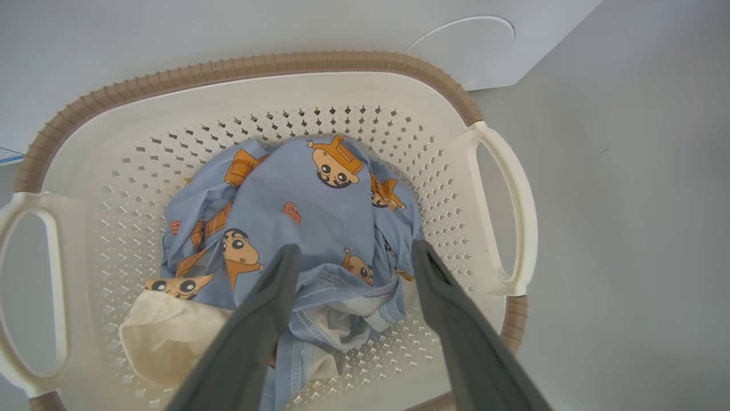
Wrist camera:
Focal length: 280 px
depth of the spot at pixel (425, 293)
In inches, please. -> about 3.4 inches
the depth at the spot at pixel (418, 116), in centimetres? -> about 21.2 centimetres
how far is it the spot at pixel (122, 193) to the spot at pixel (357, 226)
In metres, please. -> about 0.181 metres
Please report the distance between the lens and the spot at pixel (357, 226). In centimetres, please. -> about 24.8 centimetres
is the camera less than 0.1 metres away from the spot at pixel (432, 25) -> no
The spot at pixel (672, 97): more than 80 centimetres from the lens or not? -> no
